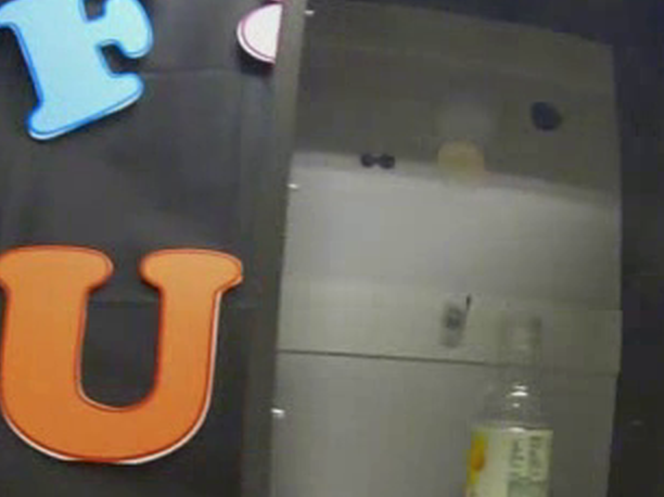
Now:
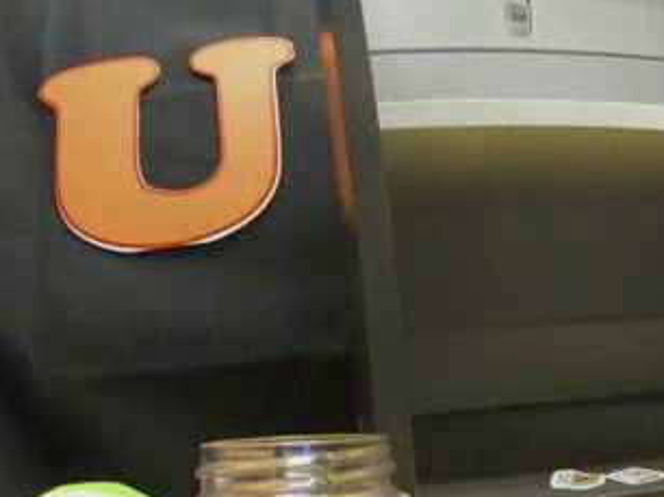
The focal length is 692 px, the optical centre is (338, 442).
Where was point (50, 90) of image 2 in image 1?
[4, 267]
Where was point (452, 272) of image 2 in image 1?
out of view
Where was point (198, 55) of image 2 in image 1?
[150, 260]
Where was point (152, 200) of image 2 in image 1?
[88, 411]
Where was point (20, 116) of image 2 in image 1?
out of view
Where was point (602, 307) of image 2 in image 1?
out of view
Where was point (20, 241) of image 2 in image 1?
out of view
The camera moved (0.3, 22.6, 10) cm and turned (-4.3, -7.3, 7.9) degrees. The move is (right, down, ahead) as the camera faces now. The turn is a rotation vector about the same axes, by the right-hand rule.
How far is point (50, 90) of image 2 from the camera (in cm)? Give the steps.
In image 1: (4, 267)
Lens distortion: too large to triangulate
Depth by eye ≈ 64.7 cm
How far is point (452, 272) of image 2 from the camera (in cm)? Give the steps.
In image 1: out of view, so can't triangulate
Depth by eye ≈ 50.0 cm
